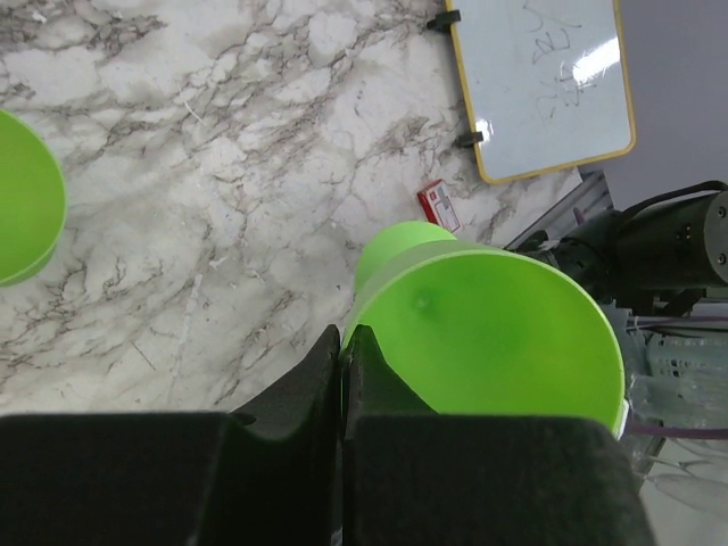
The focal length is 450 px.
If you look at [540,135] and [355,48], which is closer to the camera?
[355,48]

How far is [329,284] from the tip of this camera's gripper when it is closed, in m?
0.32

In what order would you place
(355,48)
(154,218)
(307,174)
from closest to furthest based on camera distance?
(154,218) → (307,174) → (355,48)

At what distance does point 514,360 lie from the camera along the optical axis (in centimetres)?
18.0

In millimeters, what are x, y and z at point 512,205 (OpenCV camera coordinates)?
(211, -108, 652)

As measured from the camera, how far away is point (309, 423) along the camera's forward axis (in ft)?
0.24

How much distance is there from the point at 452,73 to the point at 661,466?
0.83m

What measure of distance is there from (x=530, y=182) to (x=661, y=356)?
0.47m

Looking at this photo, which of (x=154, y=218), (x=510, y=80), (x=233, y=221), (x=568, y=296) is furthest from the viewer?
(x=510, y=80)

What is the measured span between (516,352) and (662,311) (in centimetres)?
24.1

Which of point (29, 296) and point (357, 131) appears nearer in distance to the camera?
point (29, 296)

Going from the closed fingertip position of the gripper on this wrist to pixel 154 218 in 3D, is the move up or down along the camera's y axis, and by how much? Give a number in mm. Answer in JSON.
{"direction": "up", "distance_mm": 69}

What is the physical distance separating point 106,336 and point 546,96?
561 millimetres

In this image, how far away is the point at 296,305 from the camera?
448 millimetres

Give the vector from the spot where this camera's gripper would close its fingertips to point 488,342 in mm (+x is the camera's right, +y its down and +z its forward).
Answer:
(58, 9, 41)

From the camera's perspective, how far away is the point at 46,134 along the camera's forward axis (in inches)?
12.98

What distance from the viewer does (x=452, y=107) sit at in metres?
0.58

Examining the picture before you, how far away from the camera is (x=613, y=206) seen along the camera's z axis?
2.648 ft

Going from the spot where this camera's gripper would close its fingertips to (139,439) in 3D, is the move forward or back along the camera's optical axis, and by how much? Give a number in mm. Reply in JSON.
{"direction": "back", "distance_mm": 117}

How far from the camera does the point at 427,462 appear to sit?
31 millimetres

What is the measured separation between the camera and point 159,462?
0.03m

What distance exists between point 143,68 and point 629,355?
0.89 m

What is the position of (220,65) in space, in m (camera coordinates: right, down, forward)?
(-0.136, -0.196, 0.406)

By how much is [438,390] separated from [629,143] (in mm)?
551

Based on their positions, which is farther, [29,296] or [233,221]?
[233,221]

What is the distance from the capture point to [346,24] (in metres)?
0.49

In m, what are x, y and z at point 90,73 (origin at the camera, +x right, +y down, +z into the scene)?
(-0.218, -0.162, 0.347)
